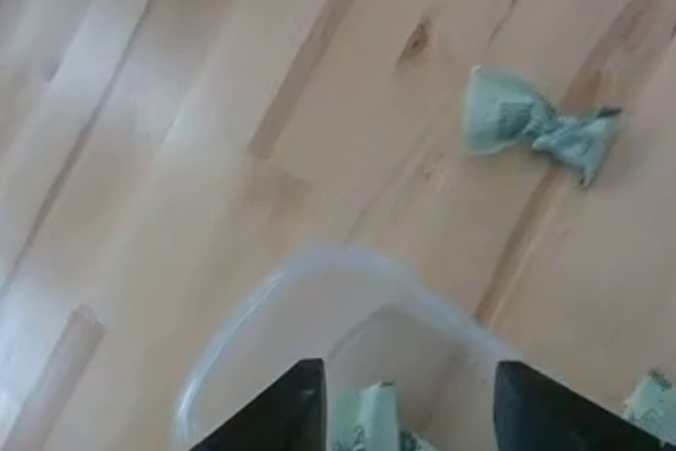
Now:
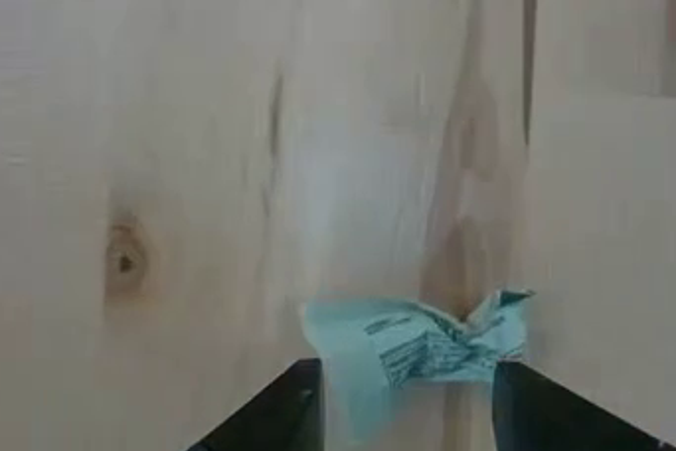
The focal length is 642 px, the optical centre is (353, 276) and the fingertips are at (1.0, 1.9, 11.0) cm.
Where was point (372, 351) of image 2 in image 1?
[498, 99]
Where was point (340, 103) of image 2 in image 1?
out of view
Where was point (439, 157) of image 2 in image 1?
[605, 31]
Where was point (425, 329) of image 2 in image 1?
[535, 102]
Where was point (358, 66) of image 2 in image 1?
out of view
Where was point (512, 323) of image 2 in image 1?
[601, 127]
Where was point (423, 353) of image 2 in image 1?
[528, 114]
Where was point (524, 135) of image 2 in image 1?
[673, 31]
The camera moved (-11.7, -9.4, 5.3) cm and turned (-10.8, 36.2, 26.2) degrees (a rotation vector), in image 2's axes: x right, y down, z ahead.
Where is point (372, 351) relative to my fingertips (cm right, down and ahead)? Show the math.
Same point in image 1: (498, 99)
Lens distortion: small
Without the rotation = (498, 99) rotated by (10.8, -36.2, -26.2) degrees = (-68, -19)
Parallax in x = -68 - 372 = -440 px
Pixels from centre = -68 - 353 = -421 px
Depth = (focal length * move right - pixels from centre * move ahead) / parallax = (642 * (-11.7) - (-421) * 5.3) / (-440) = (-7511.4 - (-2231.3)) / (-440) = -5280.1 / (-440) = 12.0 cm
Right of the camera = (x - centre x) * depth / focal length = (372 - 353) * 12.0 / 642 = 0.4 cm
Down from the camera = (y - centre y) * depth / focal length = (351 - 276) * 12.0 / 642 = 1.4 cm
Offset = (right, down, depth) - fingertips = (0.4, 1.4, 12.0) - (1.0, 1.9, 11.0) = (-0.6, -0.5, 1.0) cm
Between the fingers? maybe
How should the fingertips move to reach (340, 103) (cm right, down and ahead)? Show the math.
Same point in image 1: out of view, so can't triangulate
Depth: about 13.1 cm
Right of the camera = (x - centre x) * depth / focal length = (340 - 353) * 13.1 / 642 = -0.3 cm
Down from the camera = (y - centre y) * depth / focal length = (103 - 276) * 13.1 / 642 = -3.5 cm
Offset = (right, down, depth) - fingertips = (-0.3, -3.5, 13.1) - (1.0, 1.9, 11.0) = (-1.3, -5.4, 2.1) cm
Between the fingers? no
